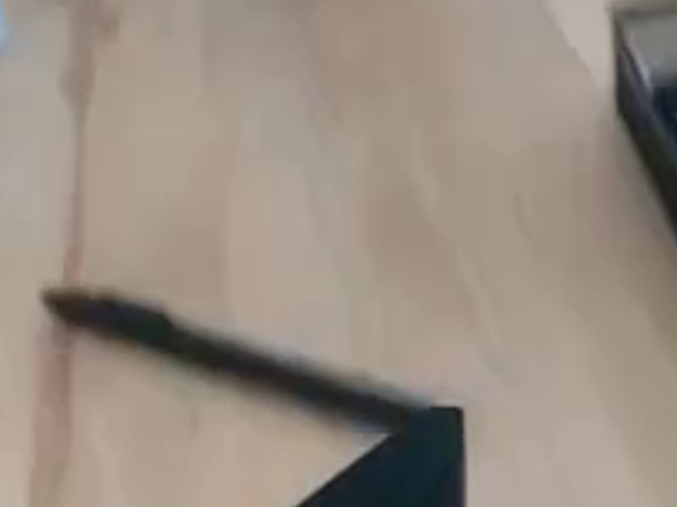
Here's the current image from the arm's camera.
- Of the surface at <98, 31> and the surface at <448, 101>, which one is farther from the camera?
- The surface at <98, 31>
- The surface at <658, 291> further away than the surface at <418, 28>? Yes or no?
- No
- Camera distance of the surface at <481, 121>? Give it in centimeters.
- 38.3 cm
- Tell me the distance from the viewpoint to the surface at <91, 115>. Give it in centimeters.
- 44.0 cm
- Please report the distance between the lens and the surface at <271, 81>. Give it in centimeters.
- 43.2 cm
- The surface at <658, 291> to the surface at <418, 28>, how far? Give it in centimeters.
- 18.5 cm
